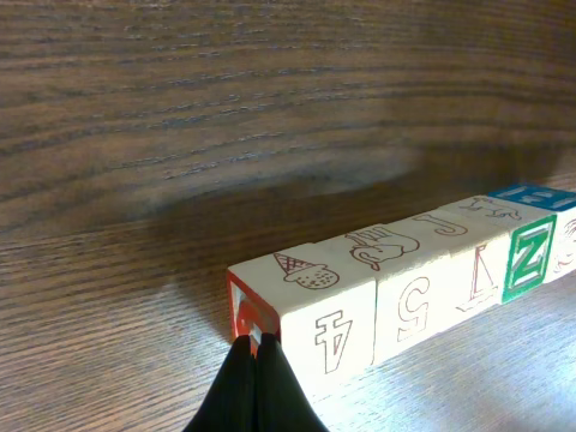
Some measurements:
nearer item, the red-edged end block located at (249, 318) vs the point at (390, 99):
red-edged end block located at (249, 318)
